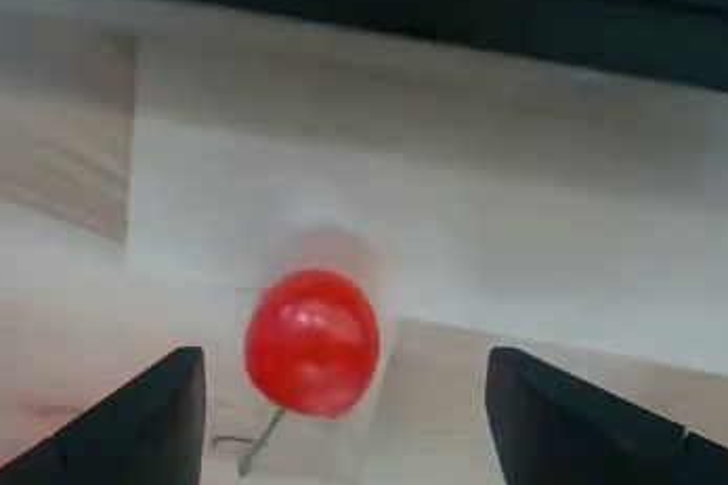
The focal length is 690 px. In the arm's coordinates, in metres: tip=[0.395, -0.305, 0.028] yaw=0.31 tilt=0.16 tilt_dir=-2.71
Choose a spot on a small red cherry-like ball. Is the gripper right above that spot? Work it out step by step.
Small red cherry-like ball: at (311, 341)
Where the gripper would land: (368, 344)
Error right in the picture ≈ -0.010 m
Error up in the picture ≈ 0.002 m
Picture right, in the arm's axes = (cos(yaw), sin(yaw)) = (cos(0.31), sin(0.31)) = (0.952, 0.305)
Picture up, in the arm's axes = (-sin(yaw), cos(yaw)) = (-0.305, 0.952)
Move = error right × picture right + error up × picture up = -0.010 × (0.952, 0.305) + 0.002 × (-0.305, 0.952) = (-0.010, -0.001) m
Target = tip + move = (0.395, -0.305) + (-0.010, -0.001) = (0.385, -0.306) m
Distance to move = √((-0.010)² + (-0.001)²) = 0.010 m
Lined up (within 0.02 m)? 0.010 < 0.02, so yes
